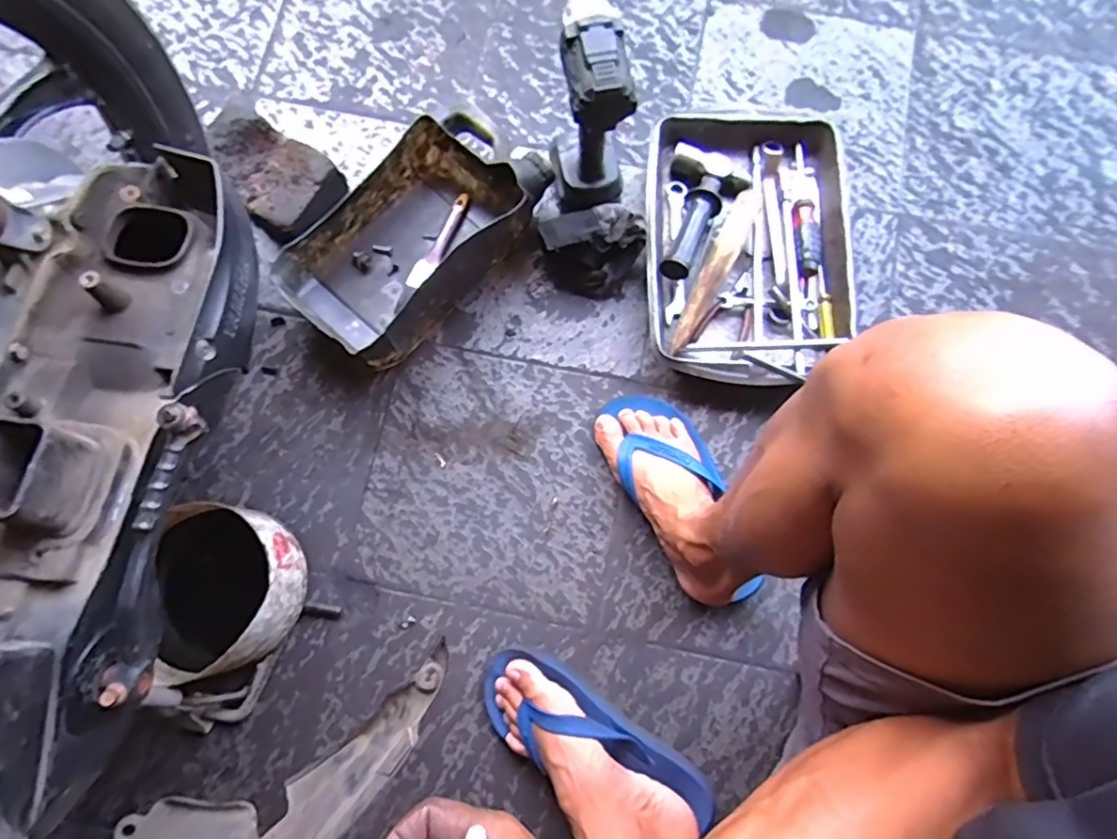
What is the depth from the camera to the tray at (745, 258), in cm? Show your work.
Edge pixels: (750, 116), (752, 387)
True size across the view ~ 33.4 cm
Size in pixels = sqrt((752 - 750)**2 + (387 - 116)**2) = 271 px
Focal length ~ 580 px
Distance = focal length * true size / size in pixels = 580 * 33.4 / 271 = 71.5 cm
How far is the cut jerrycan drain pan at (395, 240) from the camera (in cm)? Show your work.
Edge pixels: (345, 349), (539, 155)
True size across the view ~ 33.4 cm
Size in pixels = sqrt((539 - 345)**2 + (349 - 155)**2) = 274 px
Distance = focal length * true size / size in pixels = 580 * 33.4 / 274 = 70.7 cm
